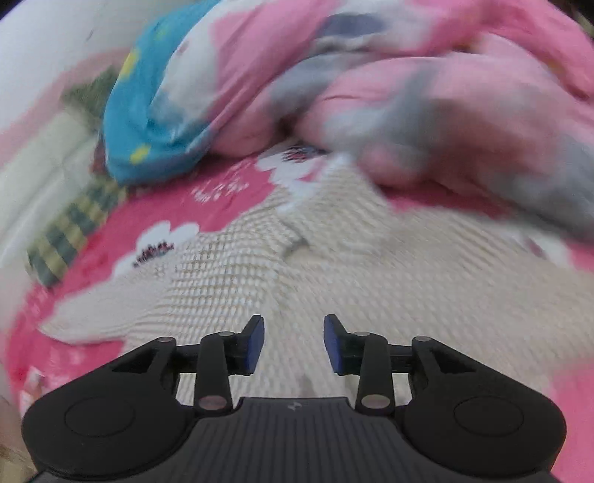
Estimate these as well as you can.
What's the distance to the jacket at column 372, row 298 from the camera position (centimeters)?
24.8 centimeters.
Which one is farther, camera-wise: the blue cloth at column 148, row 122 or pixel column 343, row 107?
The blue cloth at column 148, row 122.
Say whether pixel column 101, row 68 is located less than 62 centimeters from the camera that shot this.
Nope.
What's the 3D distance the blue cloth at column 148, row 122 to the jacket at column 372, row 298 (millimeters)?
616 millimeters.
